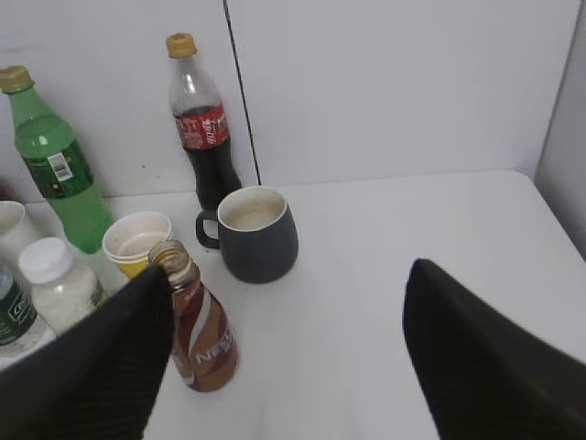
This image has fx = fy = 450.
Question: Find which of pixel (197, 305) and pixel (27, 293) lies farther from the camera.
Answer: pixel (27, 293)

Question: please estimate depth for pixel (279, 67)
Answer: 53.5 cm

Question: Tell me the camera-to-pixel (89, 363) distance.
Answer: 7.6 cm

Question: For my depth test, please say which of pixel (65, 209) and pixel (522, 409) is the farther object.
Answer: pixel (65, 209)

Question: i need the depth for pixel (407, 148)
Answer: 59.7 cm

